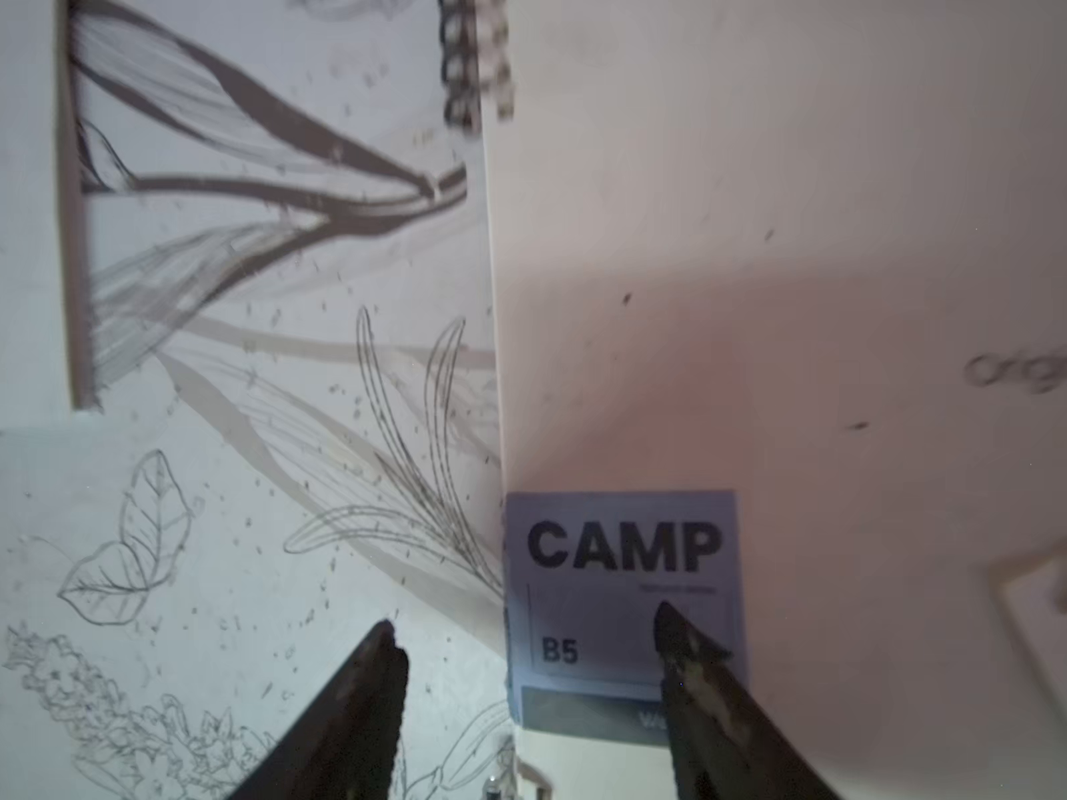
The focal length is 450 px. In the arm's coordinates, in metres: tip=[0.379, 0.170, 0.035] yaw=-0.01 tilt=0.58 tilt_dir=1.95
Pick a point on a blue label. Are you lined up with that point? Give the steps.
Blue label: pixel (621, 595)
Going straight down, the gripper lands at: (551, 611)
Offset right in the image: about 0.017 m
Offset up in the image: about 0.005 m
Image right, in the arm's axes = (cos(yaw), sin(yaw)) = (cos(-0.01), sin(-0.01)) = (1.000, -0.010)
Image up, in the arm's axes = (-sin(yaw), cos(yaw)) = (0.010, 1.000)
Move = offset right * image right + offset up * image up = 0.017 * (1.000, -0.010) + 0.005 * (0.010, 1.000) = (0.017, 0.005) m
New position = tip + move = (0.379, 0.170) + (0.017, 0.005) = (0.396, 0.175) m
Length of the move = sqrt(0.017^2 + 0.005^2) = 0.018 m
Lined up (within 0.02 m)? 0.018 < 0.02, so yes
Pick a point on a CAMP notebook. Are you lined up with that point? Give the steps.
CAMP notebook: pixel (801, 276)
Going straight down, the gripper lands at: (551, 611)
Offset right in the image: about 0.059 m
Offset up in the image: about 0.078 m
Image right, in the arm's axes = (cos(yaw), sin(yaw)) = (cos(-0.01), sin(-0.01)) = (1.000, -0.010)
Image up, in the arm's axes = (-sin(yaw), cos(yaw)) = (0.010, 1.000)
Move = offset right * image right + offset up * image up = 0.059 * (1.000, -0.010) + 0.078 * (0.010, 1.000) = (0.060, 0.077) m
New position = tip + move = (0.379, 0.170) + (0.060, 0.077) = (0.439, 0.247) m
Length of the move = sqrt(0.060^2 + 0.077^2) = 0.098 m
Lined up (within 0.02 m)? 0.098 >= 0.02, so no
